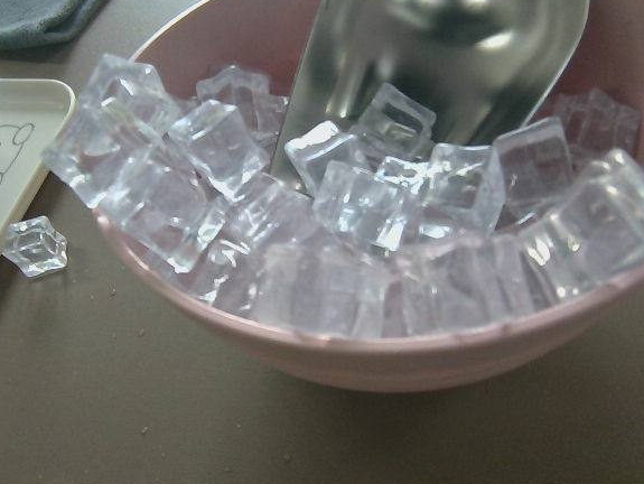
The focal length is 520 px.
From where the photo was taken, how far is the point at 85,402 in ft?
0.78

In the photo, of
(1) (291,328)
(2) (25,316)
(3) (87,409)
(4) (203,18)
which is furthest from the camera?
(2) (25,316)

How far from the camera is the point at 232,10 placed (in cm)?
21.8

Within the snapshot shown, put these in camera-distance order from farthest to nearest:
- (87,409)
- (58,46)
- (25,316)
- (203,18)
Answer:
(58,46) > (25,316) > (87,409) > (203,18)

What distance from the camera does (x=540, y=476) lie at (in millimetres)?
194

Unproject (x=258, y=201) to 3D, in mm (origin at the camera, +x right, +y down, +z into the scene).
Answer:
(-21, -13, 170)

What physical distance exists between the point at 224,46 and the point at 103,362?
0.16 metres

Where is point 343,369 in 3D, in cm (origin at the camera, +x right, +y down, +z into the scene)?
(0.5, 3.2, 13.0)

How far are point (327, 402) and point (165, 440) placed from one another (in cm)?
7.2

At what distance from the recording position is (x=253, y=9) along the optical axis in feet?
0.73

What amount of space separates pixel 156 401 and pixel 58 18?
311 mm

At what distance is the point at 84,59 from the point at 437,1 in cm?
27.4

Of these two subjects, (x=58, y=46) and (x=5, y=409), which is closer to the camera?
(x=5, y=409)

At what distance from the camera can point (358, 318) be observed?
0.14 m

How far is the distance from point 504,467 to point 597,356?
0.06m

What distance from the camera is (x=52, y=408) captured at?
0.24m

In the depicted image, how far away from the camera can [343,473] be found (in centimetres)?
20.5

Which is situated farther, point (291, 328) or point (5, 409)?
point (5, 409)

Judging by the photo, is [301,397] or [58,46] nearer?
[301,397]

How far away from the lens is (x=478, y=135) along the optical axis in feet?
0.68

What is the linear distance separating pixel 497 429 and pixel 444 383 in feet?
0.24

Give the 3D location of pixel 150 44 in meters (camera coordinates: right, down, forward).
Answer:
(-0.066, -0.076, 0.198)

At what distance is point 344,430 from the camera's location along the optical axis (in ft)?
0.70
